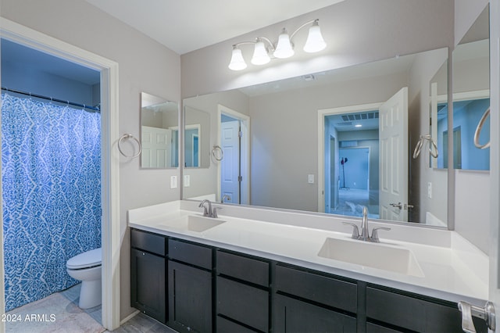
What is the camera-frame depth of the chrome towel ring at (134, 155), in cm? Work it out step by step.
Opposite edges: (129, 133), (129, 158)
True size parallel to the image plane ~ 20.6 cm
Apparent size = 158 - 133 = 25 px
Focal length ~ 220 px
Depth = focal length * true size / apparent size = 220 * 20.6 / 25 = 181.3 cm
